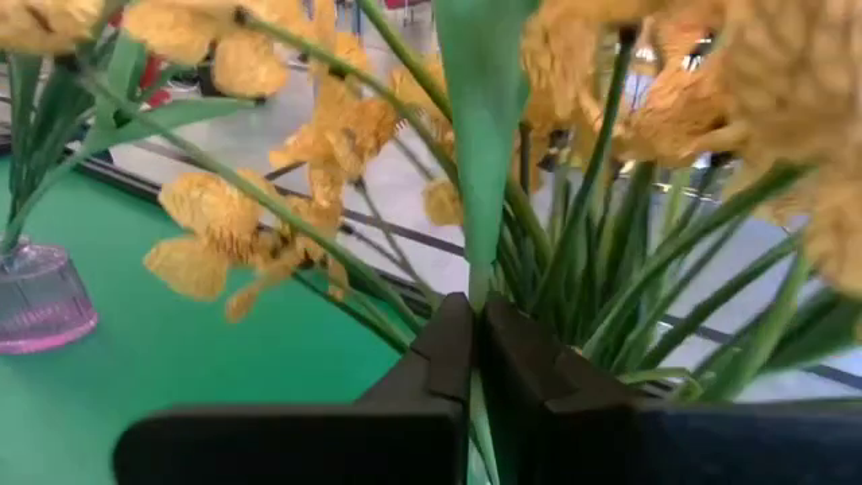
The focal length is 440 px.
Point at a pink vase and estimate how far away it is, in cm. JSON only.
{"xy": [39, 299], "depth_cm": 30.6}
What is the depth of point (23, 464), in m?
0.258
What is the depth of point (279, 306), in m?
0.387
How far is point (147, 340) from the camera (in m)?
0.343
